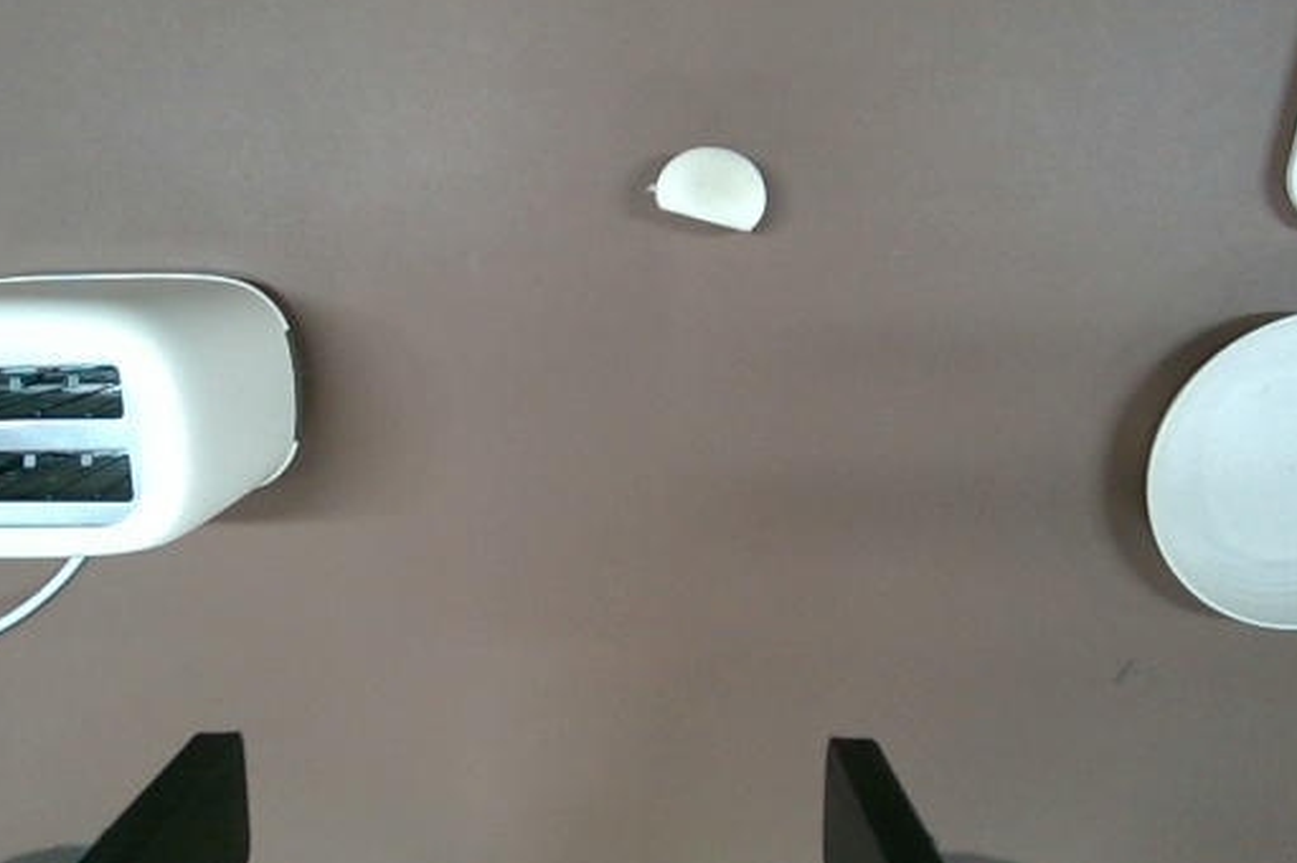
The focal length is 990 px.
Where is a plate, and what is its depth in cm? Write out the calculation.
Pixel: (1275, 465)
Edge pixels: (1274, 323), (1274, 625)
Size in the image = 625 - 323 = 302 px
Real size ≈ 19.0 cm
Distance = focal length * real size / size in the image = 990 * 19.0 / 302 = 62.3 cm
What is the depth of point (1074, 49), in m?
0.564
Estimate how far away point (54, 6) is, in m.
0.583
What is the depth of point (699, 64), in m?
0.575
